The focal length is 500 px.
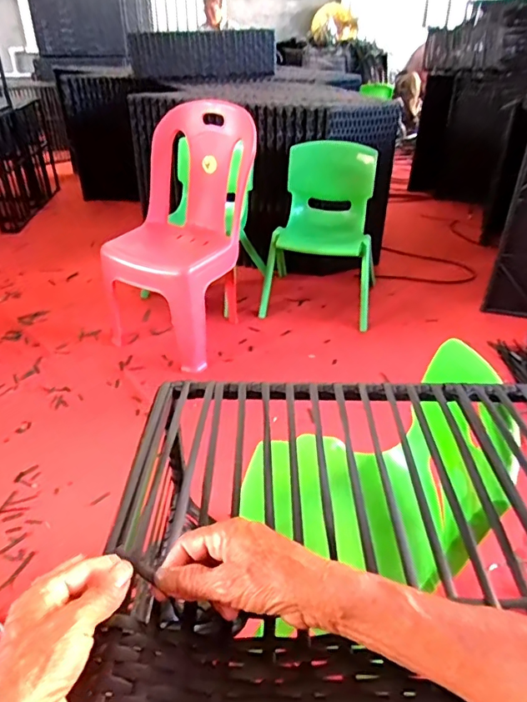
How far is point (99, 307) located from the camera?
67.63 inches

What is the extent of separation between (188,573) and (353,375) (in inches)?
46.89

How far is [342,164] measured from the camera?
5.290 feet

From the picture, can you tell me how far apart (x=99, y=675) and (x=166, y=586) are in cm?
6.1

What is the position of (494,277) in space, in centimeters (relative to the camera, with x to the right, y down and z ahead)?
(76.6, -24.4, 165.4)

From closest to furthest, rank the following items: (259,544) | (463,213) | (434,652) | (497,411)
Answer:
(434,652) < (259,544) < (497,411) < (463,213)

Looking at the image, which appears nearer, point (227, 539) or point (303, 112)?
point (227, 539)

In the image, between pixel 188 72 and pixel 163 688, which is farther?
pixel 188 72

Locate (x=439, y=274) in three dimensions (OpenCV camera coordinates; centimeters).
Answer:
(71.3, -31.0, 202.9)

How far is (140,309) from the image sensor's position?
1.71 m

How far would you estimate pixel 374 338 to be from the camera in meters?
1.63

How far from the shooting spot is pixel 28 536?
3.289 feet

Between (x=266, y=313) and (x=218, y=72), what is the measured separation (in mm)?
1357

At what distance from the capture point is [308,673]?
1.027 feet

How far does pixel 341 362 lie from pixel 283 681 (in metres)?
1.23

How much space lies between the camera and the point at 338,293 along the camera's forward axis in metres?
1.74

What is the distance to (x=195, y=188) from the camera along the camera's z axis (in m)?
1.55

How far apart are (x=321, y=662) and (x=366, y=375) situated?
1.19 metres

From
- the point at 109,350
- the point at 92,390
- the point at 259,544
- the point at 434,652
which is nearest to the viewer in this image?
the point at 434,652

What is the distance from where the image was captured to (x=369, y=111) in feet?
5.30

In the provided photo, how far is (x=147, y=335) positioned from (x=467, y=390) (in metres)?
1.27

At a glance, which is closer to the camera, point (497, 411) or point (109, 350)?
point (497, 411)

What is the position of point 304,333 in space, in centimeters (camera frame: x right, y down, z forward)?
(13.3, -5.5, 160.8)
